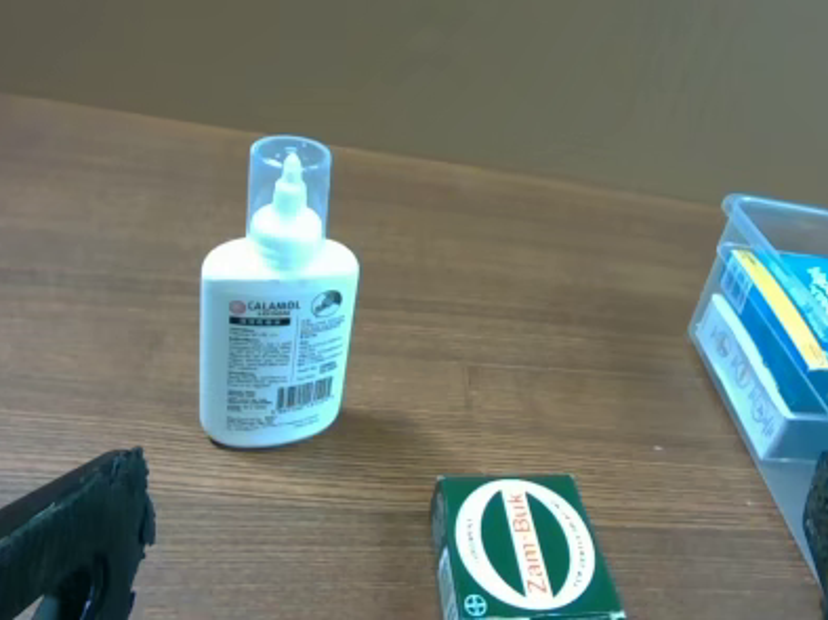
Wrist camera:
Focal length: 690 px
What's the grasp width for the bottle at pixel (278, 274)? 6.0 centimeters
What depth would a depth sensor at the camera report for the bottle at pixel (278, 274)? 26.2 centimeters
Please tell me the depth of the green Zam-Buk box at pixel (515, 547) as seen from the camera. 26.2 centimeters
